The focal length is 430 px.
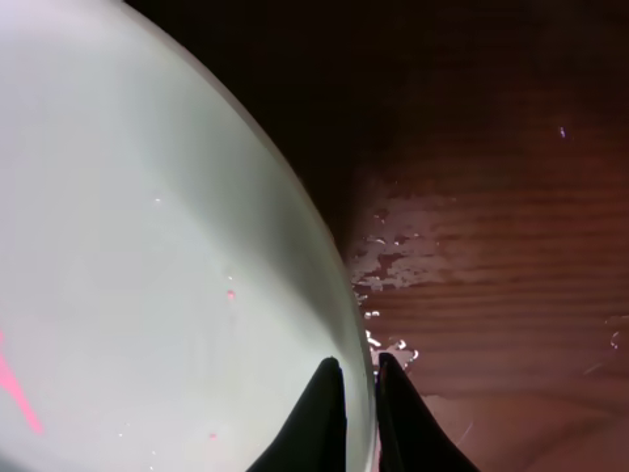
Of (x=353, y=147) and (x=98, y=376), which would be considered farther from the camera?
(x=98, y=376)

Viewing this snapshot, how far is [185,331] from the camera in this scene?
141mm

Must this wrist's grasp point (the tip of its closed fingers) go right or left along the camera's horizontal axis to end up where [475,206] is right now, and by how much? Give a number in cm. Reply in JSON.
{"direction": "right", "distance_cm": 4.3}

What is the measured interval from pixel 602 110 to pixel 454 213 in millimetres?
51

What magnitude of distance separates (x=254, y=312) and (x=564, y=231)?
0.101 meters

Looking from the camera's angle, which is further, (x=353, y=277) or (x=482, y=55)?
(x=353, y=277)

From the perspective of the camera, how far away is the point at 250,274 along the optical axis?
13.0cm

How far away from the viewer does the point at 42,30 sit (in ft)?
0.379

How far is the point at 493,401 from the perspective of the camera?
0.154 meters

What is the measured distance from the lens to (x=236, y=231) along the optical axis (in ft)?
0.417

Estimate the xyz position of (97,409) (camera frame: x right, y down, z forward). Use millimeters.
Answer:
(-76, 61, 156)

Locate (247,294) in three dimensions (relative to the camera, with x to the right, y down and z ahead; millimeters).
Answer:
(-20, 18, 132)

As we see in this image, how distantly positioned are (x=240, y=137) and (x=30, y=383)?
117 mm

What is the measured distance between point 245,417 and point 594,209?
13.2cm

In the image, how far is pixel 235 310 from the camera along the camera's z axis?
13.4 centimetres

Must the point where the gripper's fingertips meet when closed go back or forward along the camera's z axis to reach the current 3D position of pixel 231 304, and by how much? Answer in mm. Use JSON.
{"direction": "forward", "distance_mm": 40}

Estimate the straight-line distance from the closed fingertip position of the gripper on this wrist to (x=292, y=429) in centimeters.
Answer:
3.2

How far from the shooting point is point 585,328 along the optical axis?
0.461 feet

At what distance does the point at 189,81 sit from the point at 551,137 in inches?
4.12

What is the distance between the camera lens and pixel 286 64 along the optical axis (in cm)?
12.1

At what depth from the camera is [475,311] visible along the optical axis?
0.142 m

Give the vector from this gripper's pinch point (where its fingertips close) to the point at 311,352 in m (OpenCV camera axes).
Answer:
(-0.008, 0.001, 0.035)

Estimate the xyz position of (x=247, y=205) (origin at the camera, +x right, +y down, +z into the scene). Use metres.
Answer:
(-0.019, -0.009, 0.125)

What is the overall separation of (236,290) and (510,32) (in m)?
0.108

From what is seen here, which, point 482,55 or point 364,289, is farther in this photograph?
point 364,289
